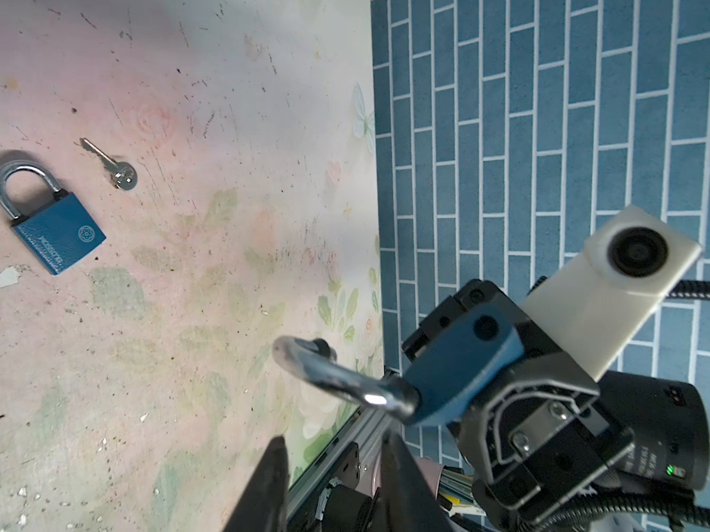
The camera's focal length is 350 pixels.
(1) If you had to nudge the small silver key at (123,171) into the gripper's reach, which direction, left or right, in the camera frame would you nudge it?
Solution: right
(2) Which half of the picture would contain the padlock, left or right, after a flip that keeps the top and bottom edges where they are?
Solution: right
